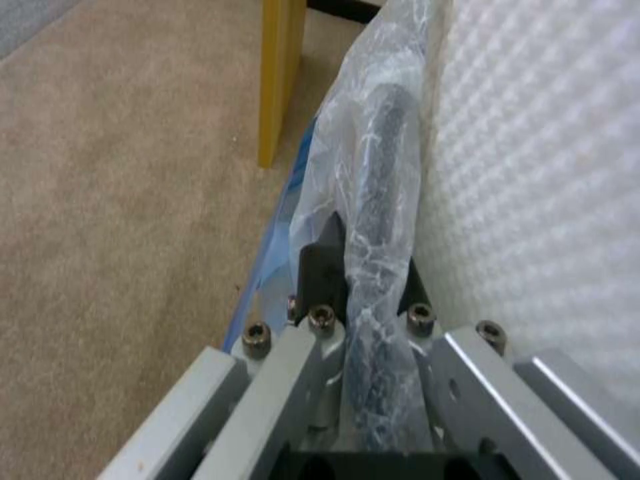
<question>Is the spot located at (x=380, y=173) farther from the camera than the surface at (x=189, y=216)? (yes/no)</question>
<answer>no</answer>
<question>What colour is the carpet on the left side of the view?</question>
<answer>The carpet is tan-brown.</answer>
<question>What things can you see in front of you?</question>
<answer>I can see my metal gripper, a dark object in clear plastic wrapping, a textured white surface, a yellow upright piece, something translucent blue and a carpeted floor.</answer>
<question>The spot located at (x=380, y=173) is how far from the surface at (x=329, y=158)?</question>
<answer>approximately 0.033 m</answer>
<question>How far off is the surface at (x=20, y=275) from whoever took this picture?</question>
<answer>approximately 0.409 m</answer>
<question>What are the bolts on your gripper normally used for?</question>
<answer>Fastening parts together</answer>
